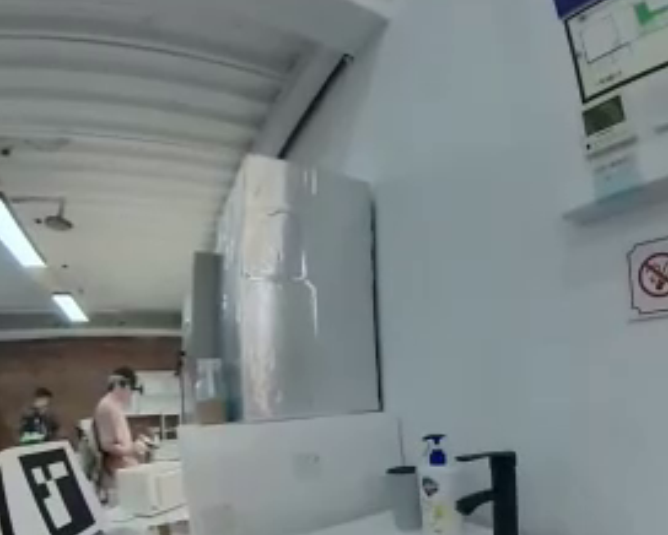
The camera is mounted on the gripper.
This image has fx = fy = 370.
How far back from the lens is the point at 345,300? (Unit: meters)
1.02 m
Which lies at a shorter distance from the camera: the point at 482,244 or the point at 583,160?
the point at 583,160
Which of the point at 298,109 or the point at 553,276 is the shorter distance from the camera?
the point at 553,276
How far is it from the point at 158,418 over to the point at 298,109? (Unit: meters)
3.85 m
